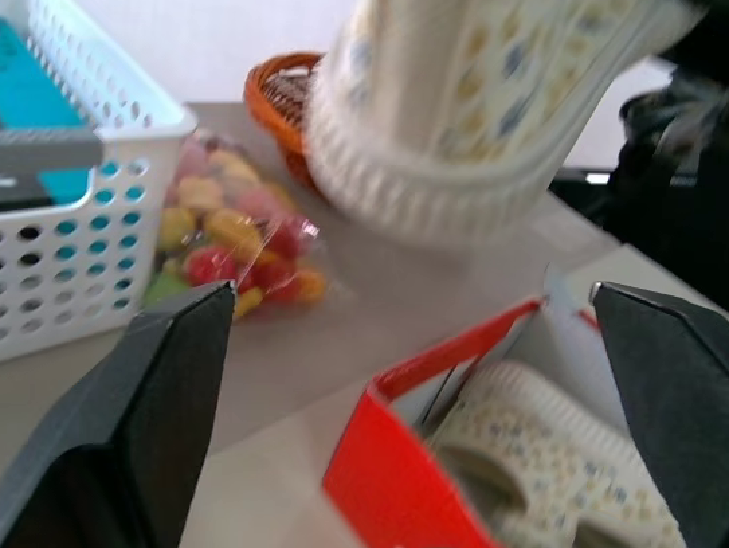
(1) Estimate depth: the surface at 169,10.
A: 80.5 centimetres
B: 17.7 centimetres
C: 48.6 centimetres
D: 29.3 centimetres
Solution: C: 48.6 centimetres
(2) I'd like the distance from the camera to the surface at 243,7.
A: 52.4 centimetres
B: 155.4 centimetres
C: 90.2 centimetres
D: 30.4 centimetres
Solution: A: 52.4 centimetres
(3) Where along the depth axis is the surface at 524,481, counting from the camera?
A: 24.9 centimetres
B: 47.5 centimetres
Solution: A: 24.9 centimetres
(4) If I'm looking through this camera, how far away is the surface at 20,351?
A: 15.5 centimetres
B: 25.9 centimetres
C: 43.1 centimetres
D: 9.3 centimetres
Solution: B: 25.9 centimetres
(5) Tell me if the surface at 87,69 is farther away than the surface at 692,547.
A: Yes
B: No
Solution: A: Yes
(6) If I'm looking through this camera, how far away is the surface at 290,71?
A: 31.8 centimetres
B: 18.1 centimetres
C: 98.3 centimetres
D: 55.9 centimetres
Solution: D: 55.9 centimetres
